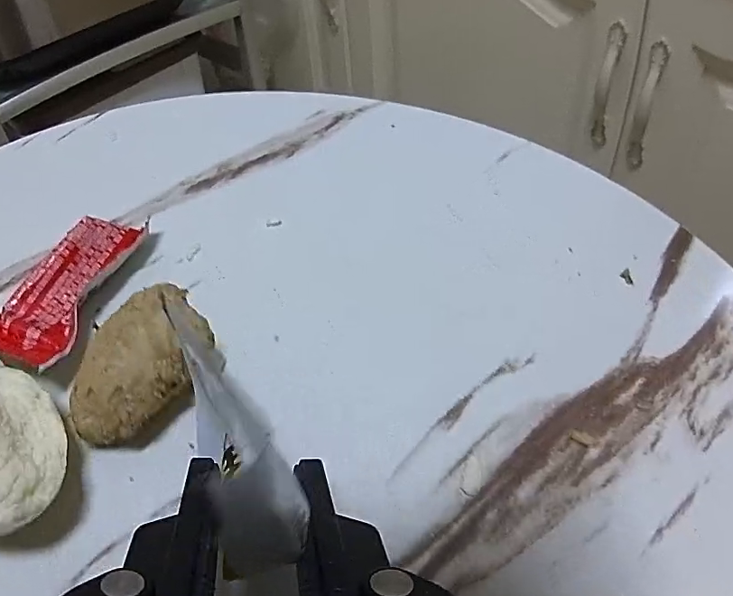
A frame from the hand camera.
Point (530, 587) lies at roughly 0.117 m from the camera.
Judging by eye, point (303, 176) is 0.220 m from the camera.
The distance from the camera to point (712, 157) comes out to 0.460 m.
As for point (566, 297) and point (438, 480), the farther away is point (566, 297).
The distance from point (244, 547) to point (165, 272) is 0.119 m.
The vector from point (712, 157) to point (566, 297) has a length of 0.422 m.
Behind point (244, 547), at a greater camera distance, sits point (165, 272), by 0.094 m.
The distance separating point (530, 587) and point (438, 480) is roughly 0.037 m.
